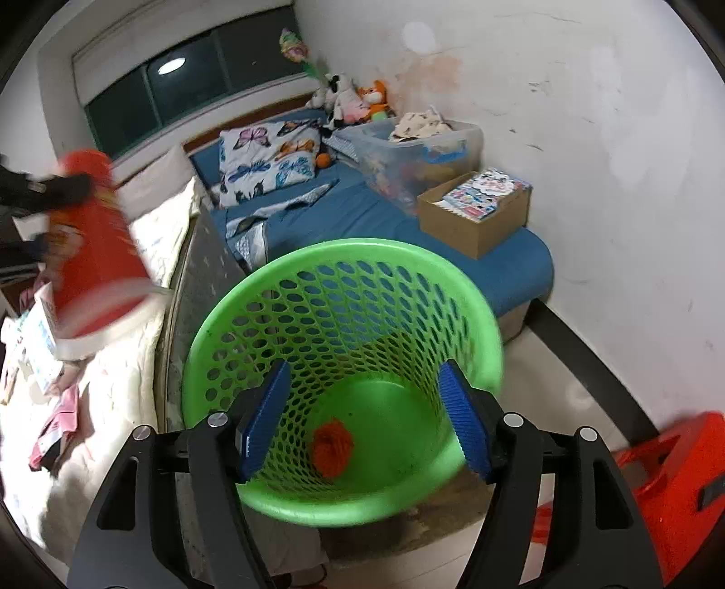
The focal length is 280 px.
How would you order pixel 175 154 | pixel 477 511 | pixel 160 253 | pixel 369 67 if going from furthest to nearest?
pixel 175 154 → pixel 369 67 → pixel 160 253 → pixel 477 511

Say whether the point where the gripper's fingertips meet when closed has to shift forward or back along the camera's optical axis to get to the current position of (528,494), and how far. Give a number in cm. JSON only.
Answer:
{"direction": "back", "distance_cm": 8.6}

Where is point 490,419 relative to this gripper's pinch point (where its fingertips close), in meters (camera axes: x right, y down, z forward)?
(0.038, 0.004, -0.054)

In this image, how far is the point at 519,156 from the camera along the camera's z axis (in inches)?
24.62

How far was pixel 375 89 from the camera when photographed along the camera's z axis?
3.511 ft

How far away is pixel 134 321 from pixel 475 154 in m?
0.92

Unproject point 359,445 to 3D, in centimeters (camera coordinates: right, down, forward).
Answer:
(-0.8, 21.9, 35.6)

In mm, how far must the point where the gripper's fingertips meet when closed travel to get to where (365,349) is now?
273

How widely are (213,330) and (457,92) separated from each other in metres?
0.94

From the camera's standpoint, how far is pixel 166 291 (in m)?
0.26

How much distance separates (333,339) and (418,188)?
1.890 ft

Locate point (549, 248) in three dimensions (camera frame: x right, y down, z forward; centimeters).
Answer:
(52.5, -12.6, 66.6)

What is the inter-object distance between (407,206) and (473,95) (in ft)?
1.42

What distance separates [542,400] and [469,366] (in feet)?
2.34

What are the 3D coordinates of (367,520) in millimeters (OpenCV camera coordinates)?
(1, 126, 116)

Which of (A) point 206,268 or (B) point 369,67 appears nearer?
(A) point 206,268

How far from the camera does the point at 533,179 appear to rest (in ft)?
2.03

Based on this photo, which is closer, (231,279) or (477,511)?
(477,511)

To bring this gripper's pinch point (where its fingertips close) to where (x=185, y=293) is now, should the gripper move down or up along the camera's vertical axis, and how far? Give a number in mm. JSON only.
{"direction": "up", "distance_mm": 35}

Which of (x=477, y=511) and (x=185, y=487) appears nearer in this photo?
(x=185, y=487)

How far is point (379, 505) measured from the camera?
120 millimetres

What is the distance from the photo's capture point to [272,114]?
1543 mm

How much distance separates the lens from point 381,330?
0.36m

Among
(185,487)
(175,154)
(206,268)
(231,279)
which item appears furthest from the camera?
(175,154)

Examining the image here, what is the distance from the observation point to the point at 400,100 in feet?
3.30

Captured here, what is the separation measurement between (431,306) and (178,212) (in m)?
0.48

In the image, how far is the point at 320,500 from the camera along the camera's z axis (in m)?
0.14
